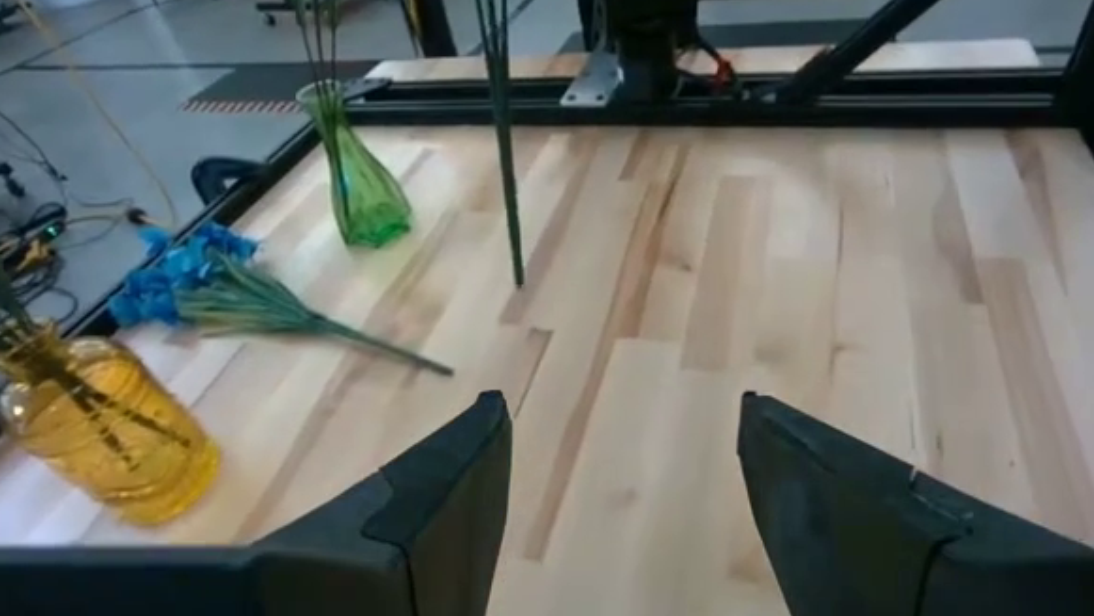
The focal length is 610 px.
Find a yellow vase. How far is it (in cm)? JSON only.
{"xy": [96, 419], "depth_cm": 31.2}
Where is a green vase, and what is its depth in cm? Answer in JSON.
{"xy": [371, 210], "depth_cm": 51.4}
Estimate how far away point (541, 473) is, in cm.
33.8
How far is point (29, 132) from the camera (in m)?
3.203
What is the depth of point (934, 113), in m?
0.518
